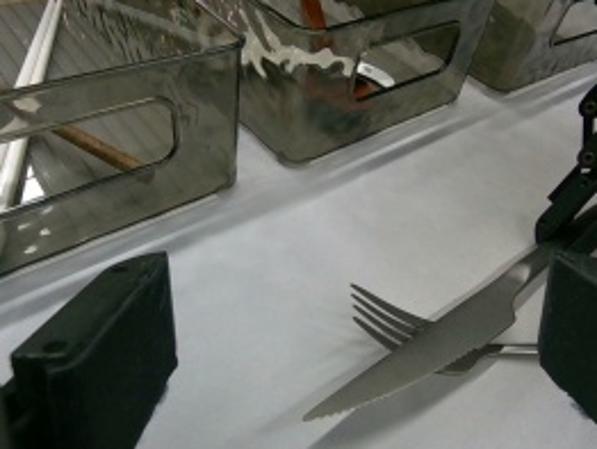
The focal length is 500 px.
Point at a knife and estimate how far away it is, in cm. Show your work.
Location: (481, 317)
Endpoints: (457, 306), (484, 343)
Size in the image = sqrt((484 - 457)^2 + (343 - 306)^2) = 46 px
True size ≈ 2.0 cm
Depth = focal length * true size / size in the image = 500 * 2.0 / 46 = 21.7 cm
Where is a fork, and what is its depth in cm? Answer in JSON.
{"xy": [383, 320], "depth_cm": 20.8}
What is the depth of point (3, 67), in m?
0.294
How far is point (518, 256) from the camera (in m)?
0.246
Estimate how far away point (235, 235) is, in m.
0.229
